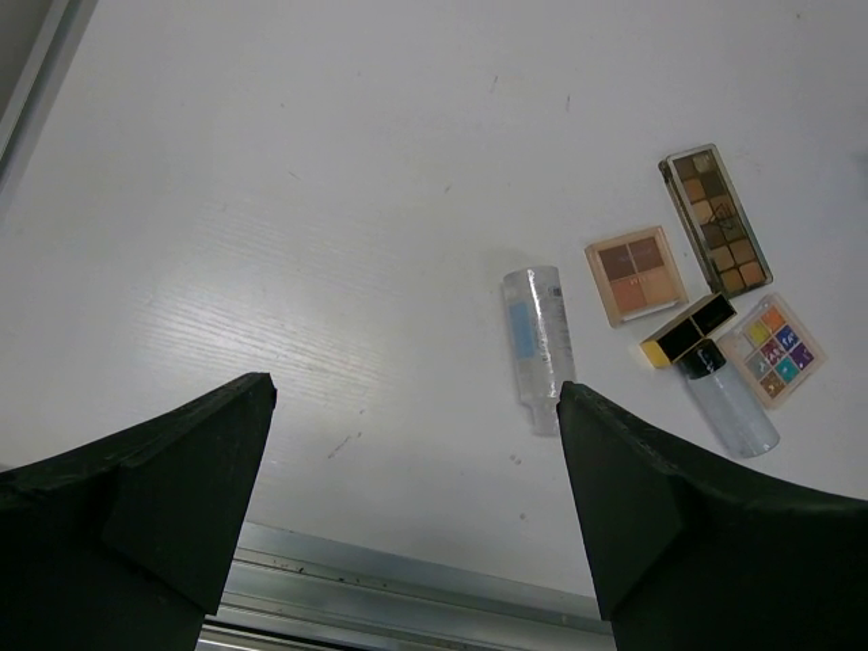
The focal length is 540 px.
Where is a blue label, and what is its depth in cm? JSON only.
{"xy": [520, 315], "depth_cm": 38.2}
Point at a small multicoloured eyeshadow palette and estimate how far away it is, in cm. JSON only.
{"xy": [769, 346], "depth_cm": 43.6}
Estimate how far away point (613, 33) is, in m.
0.46
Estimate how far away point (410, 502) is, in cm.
37.5
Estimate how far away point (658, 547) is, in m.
0.08
